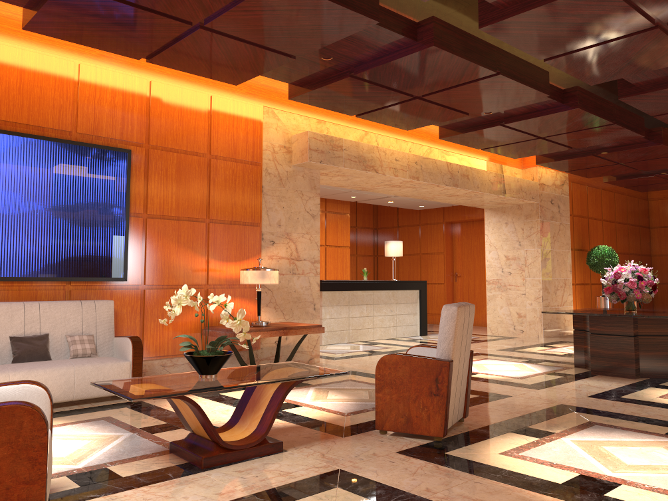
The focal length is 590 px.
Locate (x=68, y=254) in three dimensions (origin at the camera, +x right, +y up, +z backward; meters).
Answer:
(-2.70, -0.04, -6.01)

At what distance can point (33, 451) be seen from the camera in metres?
2.58

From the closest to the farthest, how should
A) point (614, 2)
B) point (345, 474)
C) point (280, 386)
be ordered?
1. point (345, 474)
2. point (280, 386)
3. point (614, 2)

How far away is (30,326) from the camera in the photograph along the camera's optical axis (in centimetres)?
553

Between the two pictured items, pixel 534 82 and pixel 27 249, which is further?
pixel 534 82

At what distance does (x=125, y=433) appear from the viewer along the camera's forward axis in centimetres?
444

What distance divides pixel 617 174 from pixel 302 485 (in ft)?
35.1

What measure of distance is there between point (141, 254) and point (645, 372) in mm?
5967

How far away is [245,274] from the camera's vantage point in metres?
6.77

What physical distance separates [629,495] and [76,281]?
5239mm

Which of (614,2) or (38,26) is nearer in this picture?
(614,2)

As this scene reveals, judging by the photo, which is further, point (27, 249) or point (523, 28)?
point (27, 249)

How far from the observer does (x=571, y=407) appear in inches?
210

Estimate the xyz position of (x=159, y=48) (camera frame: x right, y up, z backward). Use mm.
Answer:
(-1645, 1899, -5478)

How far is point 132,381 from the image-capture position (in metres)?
3.78

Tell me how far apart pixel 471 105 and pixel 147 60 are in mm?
3819

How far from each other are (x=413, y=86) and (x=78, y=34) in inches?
134

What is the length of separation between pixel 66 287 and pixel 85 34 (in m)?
2.53

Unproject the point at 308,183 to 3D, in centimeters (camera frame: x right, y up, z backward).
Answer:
(-37, 96, -833)

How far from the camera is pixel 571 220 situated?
537 inches

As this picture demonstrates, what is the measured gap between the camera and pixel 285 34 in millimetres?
5081

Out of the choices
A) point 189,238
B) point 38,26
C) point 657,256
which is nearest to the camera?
point 38,26

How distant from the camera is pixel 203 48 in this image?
5.41 metres
